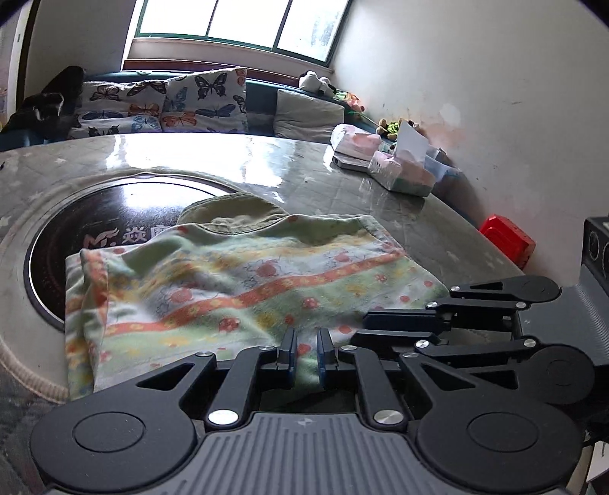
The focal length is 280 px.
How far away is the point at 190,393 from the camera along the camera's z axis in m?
0.069

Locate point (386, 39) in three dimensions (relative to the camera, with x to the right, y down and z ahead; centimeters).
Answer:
(74.3, -211.3, 190.1)

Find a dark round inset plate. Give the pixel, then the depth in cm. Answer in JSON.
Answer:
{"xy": [95, 229], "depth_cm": 21.6}

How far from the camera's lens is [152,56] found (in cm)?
161.9

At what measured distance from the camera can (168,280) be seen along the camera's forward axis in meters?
0.176

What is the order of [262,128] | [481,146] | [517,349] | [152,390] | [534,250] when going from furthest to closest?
1. [262,128]
2. [481,146]
3. [534,250]
4. [517,349]
5. [152,390]

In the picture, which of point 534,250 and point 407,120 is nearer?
point 534,250

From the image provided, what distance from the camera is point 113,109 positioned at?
1.195 meters

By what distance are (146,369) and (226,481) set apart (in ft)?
0.358

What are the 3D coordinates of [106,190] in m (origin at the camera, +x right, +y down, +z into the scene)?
(-0.240, -0.093, 0.267)

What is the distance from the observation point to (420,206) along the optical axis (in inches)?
20.25

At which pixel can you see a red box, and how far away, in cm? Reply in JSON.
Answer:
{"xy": [508, 240], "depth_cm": 119.3}

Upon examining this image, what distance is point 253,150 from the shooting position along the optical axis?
0.480 meters

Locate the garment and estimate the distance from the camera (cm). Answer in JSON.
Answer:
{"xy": [236, 282], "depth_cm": 19.0}

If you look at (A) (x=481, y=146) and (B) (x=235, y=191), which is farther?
(A) (x=481, y=146)

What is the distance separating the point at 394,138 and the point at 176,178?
2.014 meters

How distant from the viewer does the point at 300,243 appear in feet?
0.844

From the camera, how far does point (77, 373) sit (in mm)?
113

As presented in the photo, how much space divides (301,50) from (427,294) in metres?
3.152

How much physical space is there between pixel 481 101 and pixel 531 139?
1.484 ft
